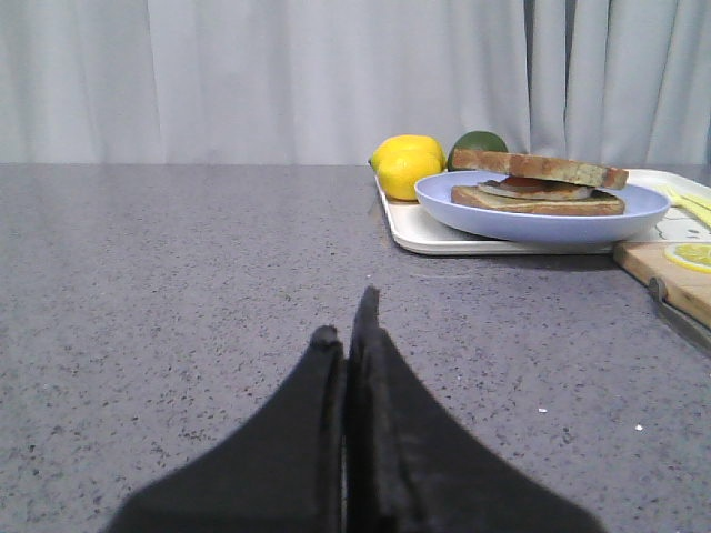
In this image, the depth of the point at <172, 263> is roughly 43.9 centimeters.
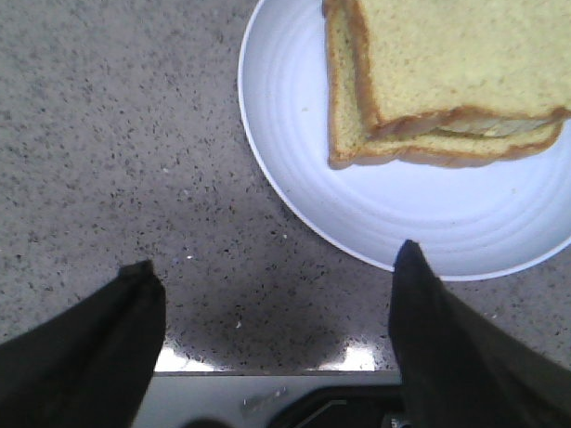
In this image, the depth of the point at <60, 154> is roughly 26.6 centimeters.
